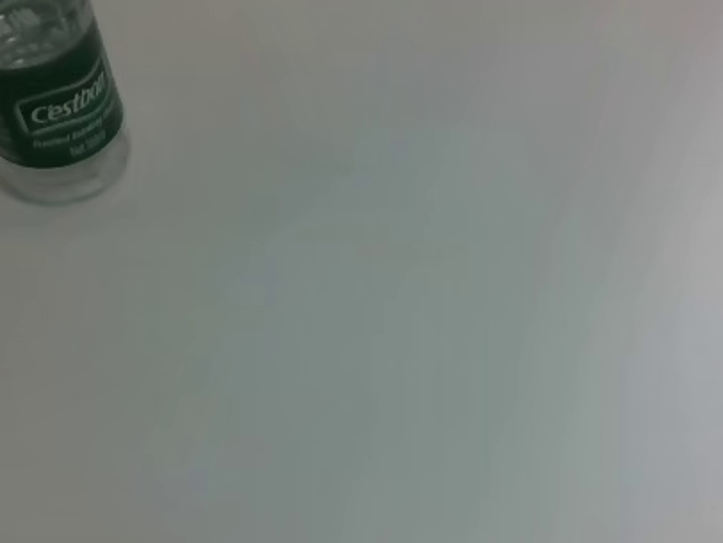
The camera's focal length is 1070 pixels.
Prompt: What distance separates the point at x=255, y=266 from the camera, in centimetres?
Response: 45.1 centimetres

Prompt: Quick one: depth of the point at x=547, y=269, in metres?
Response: 0.450 metres

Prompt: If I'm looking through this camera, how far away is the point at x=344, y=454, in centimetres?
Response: 39.3 centimetres

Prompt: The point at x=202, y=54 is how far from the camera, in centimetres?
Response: 53.8 centimetres

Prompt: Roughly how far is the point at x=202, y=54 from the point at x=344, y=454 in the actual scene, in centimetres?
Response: 23.8 centimetres

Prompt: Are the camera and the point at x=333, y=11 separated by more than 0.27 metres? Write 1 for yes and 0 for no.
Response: 1

